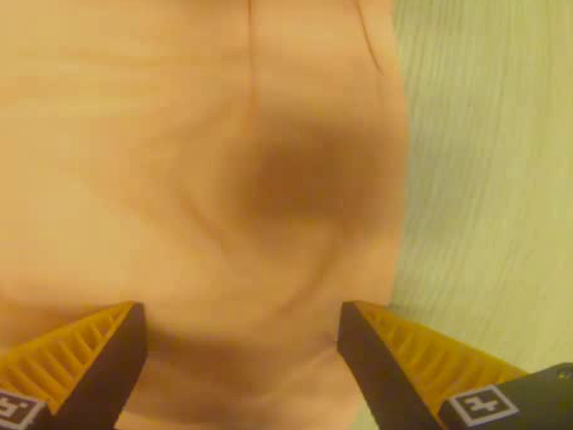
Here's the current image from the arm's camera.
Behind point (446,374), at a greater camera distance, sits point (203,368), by 1.5 inches.
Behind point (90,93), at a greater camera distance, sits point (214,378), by 0.9 inches.
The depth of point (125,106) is 4.7 inches.
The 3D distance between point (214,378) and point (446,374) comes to 3.2 inches.
